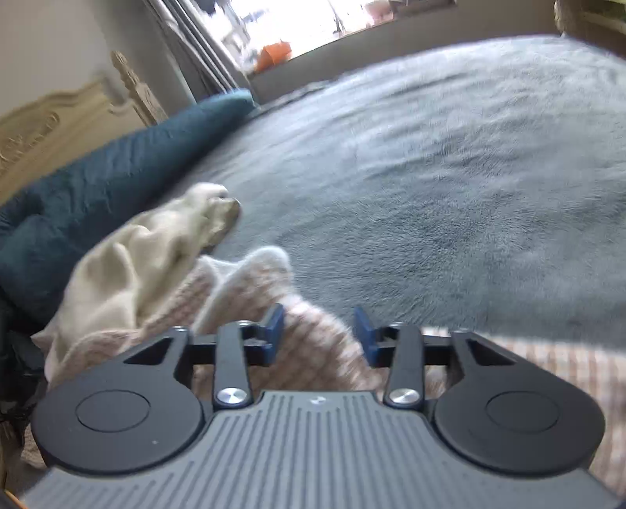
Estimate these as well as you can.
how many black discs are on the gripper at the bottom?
two
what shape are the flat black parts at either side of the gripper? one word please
round
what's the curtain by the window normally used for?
it's used to block out light and give some privacy.
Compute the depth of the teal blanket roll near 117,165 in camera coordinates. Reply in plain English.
The camera sees the teal blanket roll near 117,165 at a depth of 756 mm.
